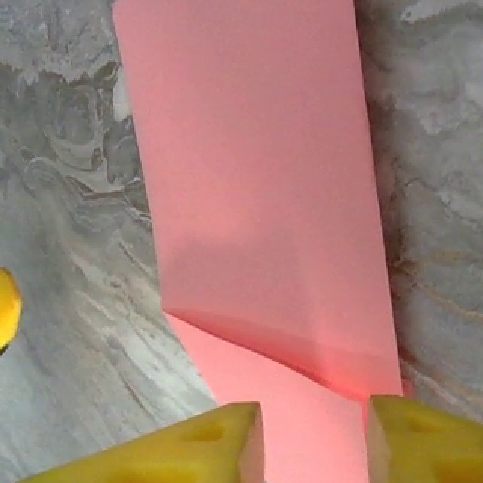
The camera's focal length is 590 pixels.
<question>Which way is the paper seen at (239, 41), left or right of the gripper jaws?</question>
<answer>Left.</answer>
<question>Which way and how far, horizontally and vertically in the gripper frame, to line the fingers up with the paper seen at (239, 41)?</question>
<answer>0.7 in left and 1.8 in up.</answer>
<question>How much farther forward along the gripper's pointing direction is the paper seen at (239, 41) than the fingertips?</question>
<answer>Approximately 3.2 in.</answer>
